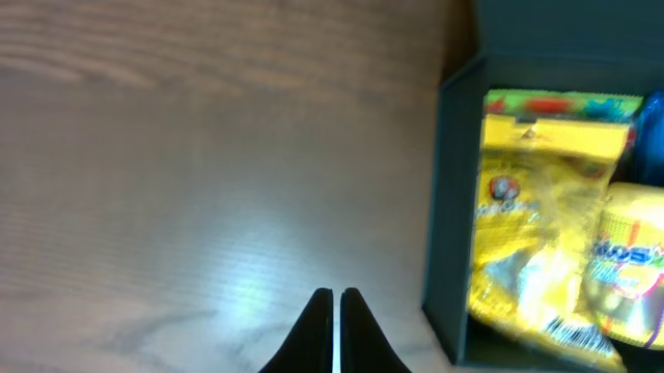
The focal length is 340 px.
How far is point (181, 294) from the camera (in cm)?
28.0
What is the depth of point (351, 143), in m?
0.268
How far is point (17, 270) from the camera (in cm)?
28.2
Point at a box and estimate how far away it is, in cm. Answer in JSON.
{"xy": [582, 46], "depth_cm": 18.3}
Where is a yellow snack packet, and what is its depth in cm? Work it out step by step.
Position in the image: (550, 156)
Edges: (544, 350), (560, 120)
Apparent size = √((560 - 544)² + (350 - 120)²) = 231 px
Actual size ≈ 15.3 cm
Distance = focal length × actual size / apparent size = 340 × 15.3 / 231 = 22.5 cm
